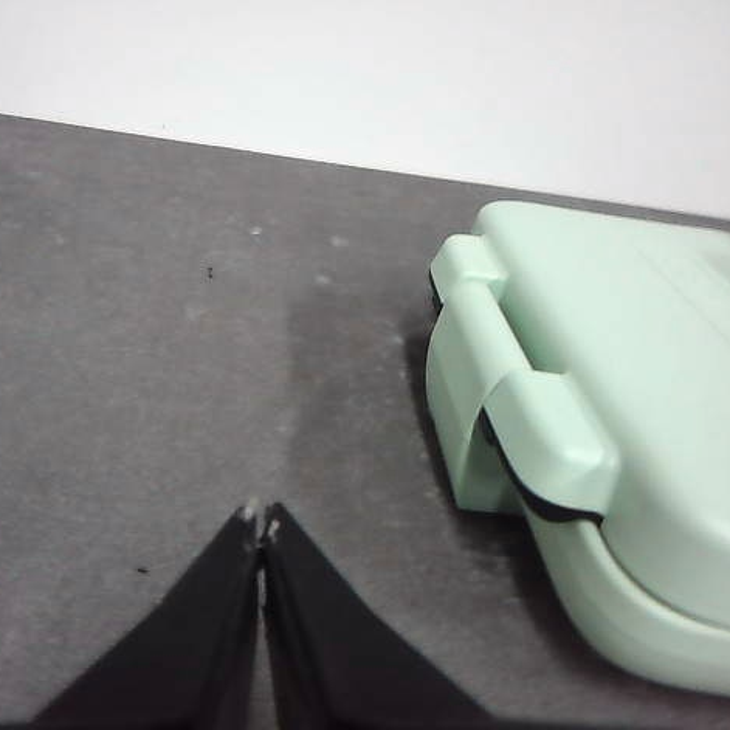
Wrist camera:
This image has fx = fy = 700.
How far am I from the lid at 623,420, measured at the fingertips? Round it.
6 in

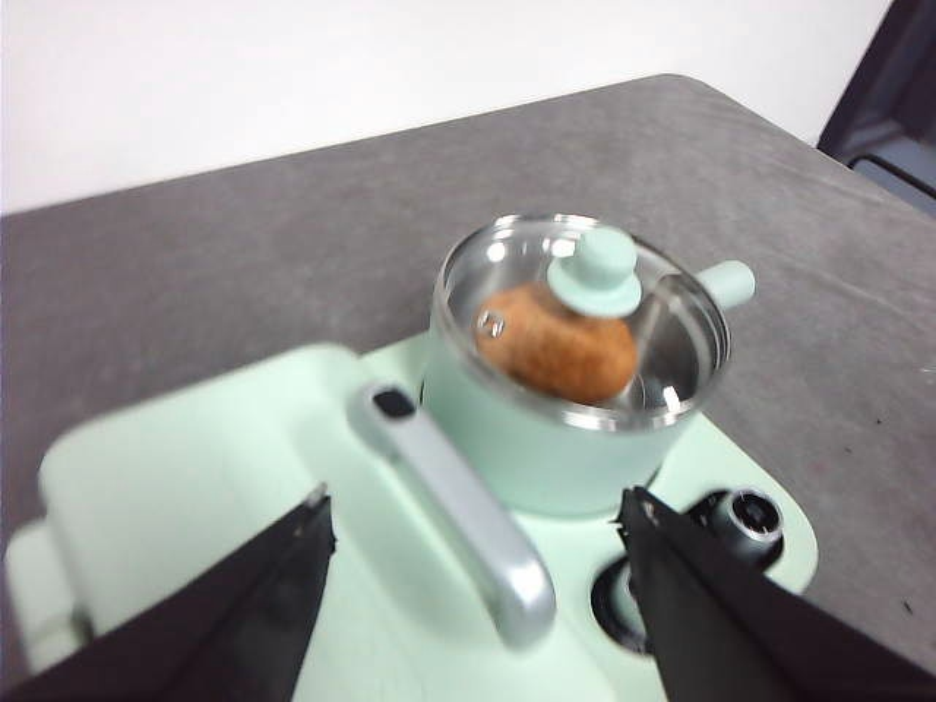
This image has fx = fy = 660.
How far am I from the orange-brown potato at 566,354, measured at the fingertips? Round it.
9 in

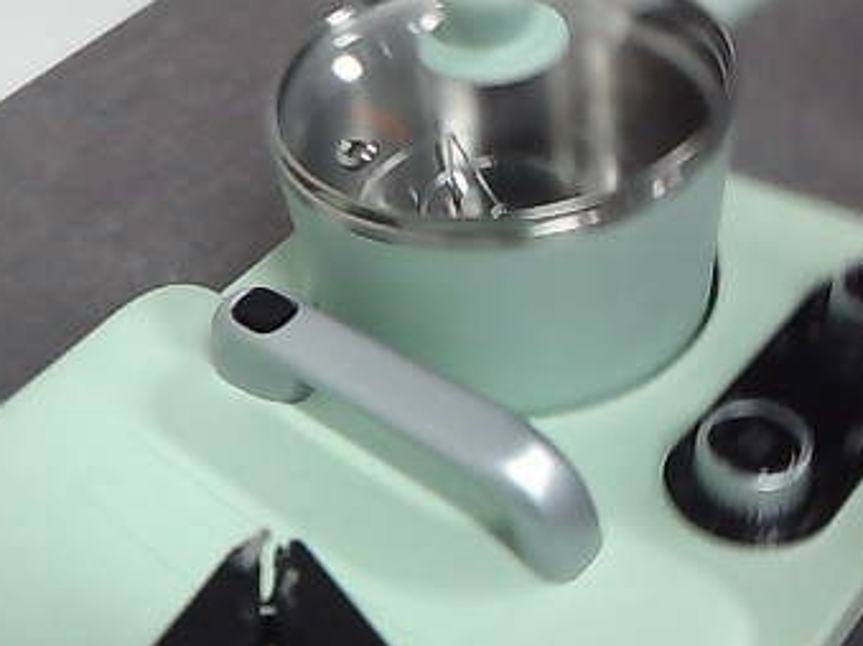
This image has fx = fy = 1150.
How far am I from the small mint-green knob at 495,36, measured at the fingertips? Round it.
11 in

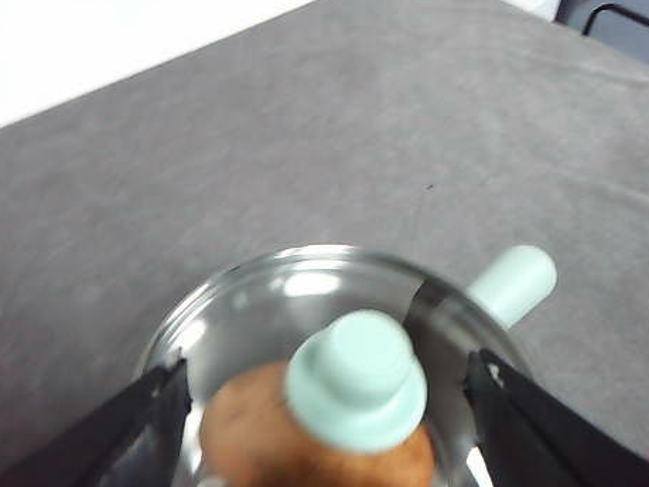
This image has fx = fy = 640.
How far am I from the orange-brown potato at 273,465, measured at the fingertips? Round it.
5 in

